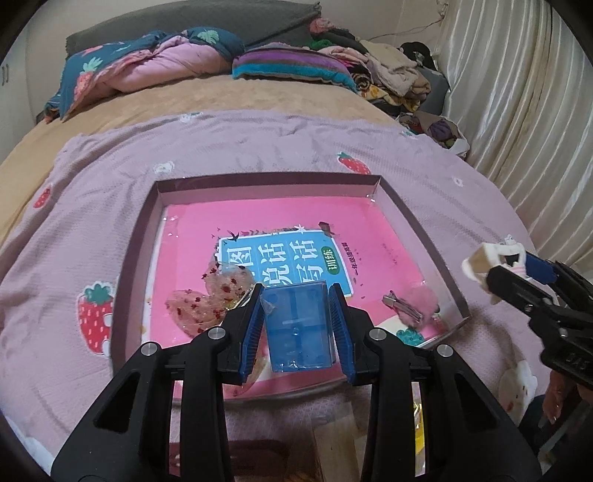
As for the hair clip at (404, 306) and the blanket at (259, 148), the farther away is the blanket.
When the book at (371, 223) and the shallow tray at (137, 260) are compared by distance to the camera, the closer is the shallow tray.
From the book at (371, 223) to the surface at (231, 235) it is 6.8 inches.
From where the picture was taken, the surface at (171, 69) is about 28.1 inches away.
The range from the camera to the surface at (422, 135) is 24.0 inches.
